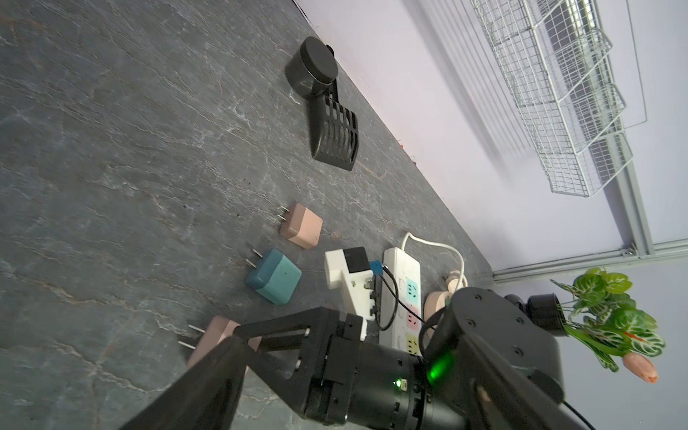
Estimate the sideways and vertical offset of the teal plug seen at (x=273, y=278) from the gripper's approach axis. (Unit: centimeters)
7.6 cm left, 8.3 cm down.
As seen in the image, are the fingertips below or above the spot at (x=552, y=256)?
Below.
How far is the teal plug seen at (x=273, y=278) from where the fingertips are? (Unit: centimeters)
Around 17.4 cm.
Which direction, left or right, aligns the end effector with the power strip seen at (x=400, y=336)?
Right.
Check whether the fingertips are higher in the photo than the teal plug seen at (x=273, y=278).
No.
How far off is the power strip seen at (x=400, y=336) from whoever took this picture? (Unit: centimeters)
Around 35.7 cm.
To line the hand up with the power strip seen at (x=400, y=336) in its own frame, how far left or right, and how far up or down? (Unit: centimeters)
7.9 cm right, 22.7 cm down.
